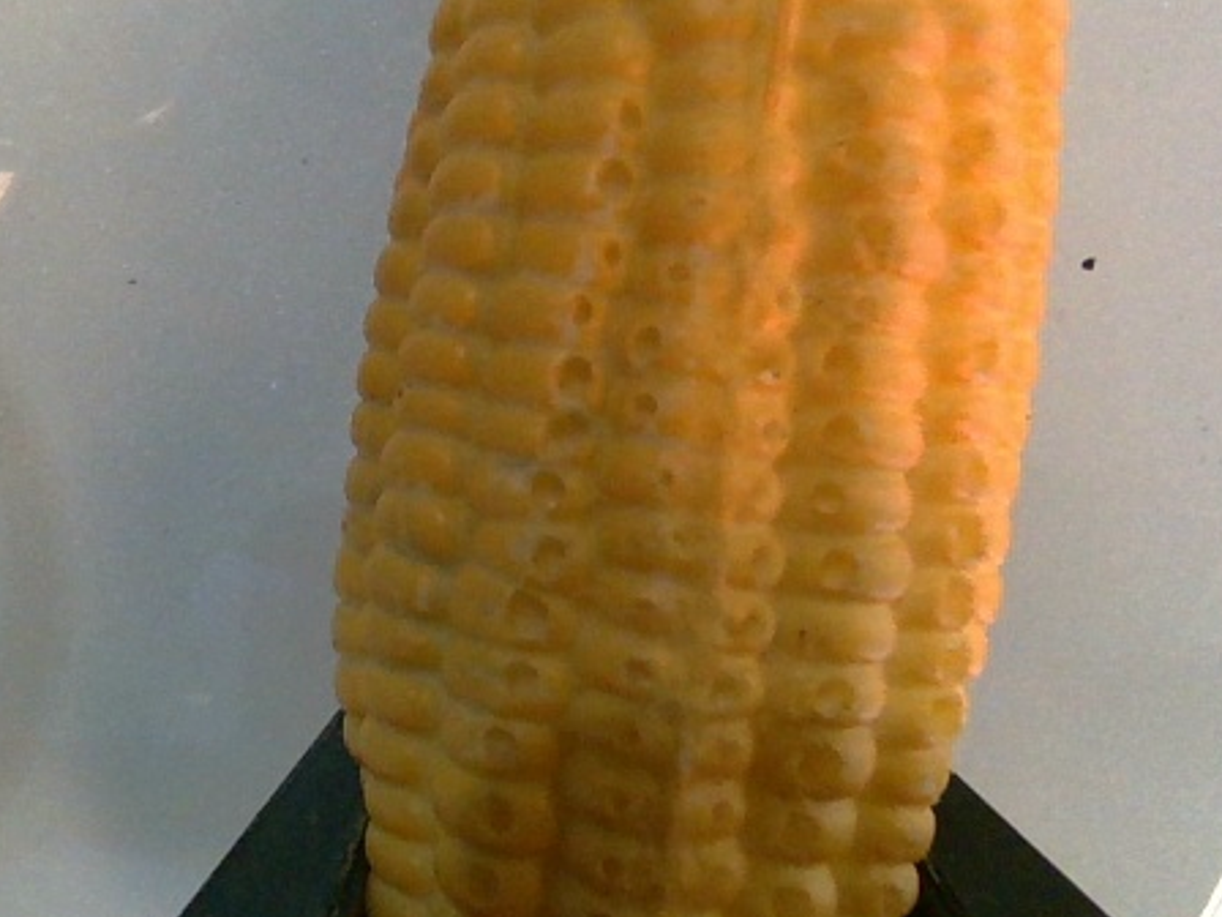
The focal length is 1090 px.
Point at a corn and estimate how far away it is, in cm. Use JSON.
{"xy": [699, 326], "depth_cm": 6.0}
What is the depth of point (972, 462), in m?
0.062
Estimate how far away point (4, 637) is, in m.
0.121
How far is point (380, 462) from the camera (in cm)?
7.1
